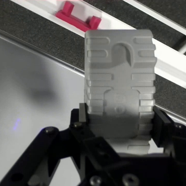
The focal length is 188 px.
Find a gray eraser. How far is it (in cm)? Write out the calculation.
Location: (121, 77)
Edge pixels: (119, 138), (120, 30)
Apparent size = √((120 − 119)² + (138 − 30)²) = 108 px
Actual size ≈ 8.6 cm
Depth = focal length × actual size ÷ apparent size = 188 × 8.6 ÷ 108 = 15.0 cm
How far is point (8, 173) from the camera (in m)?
0.084
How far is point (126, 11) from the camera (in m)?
1.259
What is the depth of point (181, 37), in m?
1.302
